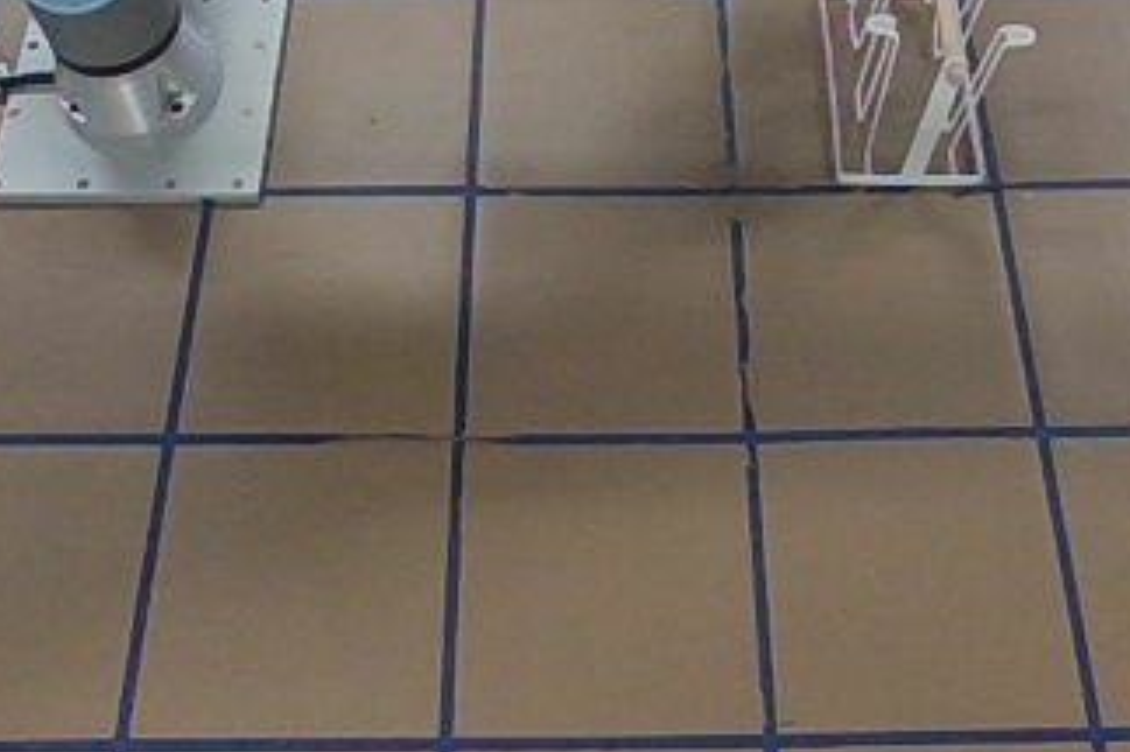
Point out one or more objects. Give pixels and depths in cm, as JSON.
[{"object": "white wire cup rack", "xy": [907, 78], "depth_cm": 122.8}]
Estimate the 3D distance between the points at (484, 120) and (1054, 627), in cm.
65.6
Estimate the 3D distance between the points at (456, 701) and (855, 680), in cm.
29.7
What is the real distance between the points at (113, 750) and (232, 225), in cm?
44.7
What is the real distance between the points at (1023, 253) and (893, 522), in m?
0.28
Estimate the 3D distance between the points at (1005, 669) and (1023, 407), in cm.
21.7
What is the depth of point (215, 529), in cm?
102.8
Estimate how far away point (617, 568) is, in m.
1.00
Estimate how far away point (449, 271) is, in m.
1.14
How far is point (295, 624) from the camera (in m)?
0.99
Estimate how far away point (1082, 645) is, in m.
0.97
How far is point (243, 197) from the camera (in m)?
1.17
